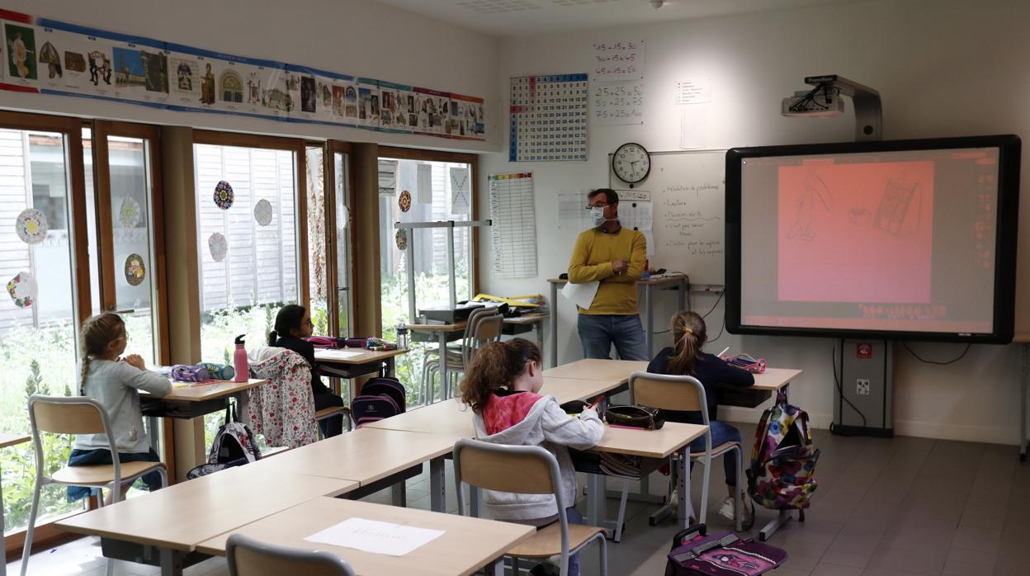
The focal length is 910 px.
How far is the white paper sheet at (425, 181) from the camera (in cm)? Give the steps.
Edge pixels: (424, 163), (425, 204)
Physical span ≈ 30.7 cm
Span in the image = √((425 − 424)² + (204 − 163)²) = 41 px
Distance = focal length × physical span / span in the image = 910 × 30.7 / 41 = 681.4 cm
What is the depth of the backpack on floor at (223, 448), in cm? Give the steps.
Edge pixels: (186, 474), (261, 452)
Physical span ≈ 29.9 cm
Span in the image = √((261 − 186)² + (474 − 452)²) = 78 px
Distance = focal length × physical span / span in the image = 910 × 29.9 / 78 = 348.8 cm
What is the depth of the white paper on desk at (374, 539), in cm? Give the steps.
Edge pixels: (304, 539), (444, 532)
Physical span ≈ 34.9 cm
Span in the image = √((444 − 304)² + (539 − 532)²) = 140 px
Distance = focal length × physical span / span in the image = 910 × 34.9 / 140 = 226.8 cm
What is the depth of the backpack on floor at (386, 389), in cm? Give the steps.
Edge pixels: (361, 388), (406, 408)
Physical span ≈ 26.6 cm
Span in the image = √((406 − 361)² + (408 − 388)²) = 49 px
Distance = focal length × physical span / span in the image = 910 × 26.6 / 49 = 494.0 cm
